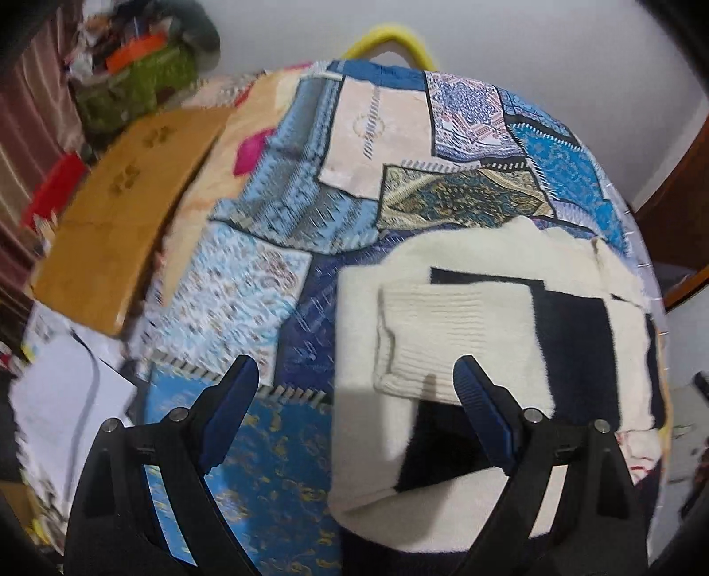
Find a patchwork bedspread. Give the pixel, then the depth in meters. If it isn't there, say 'n/a'.
Answer:
<274, 283>, 0.24 metres
